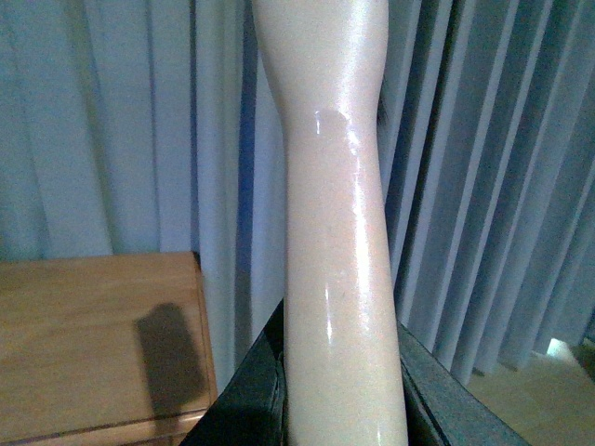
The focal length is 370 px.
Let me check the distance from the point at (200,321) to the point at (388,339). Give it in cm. ~53.9 cm.
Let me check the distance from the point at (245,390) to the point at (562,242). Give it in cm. ~124.9 cm.
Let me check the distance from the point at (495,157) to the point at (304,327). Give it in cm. ~93.1 cm.
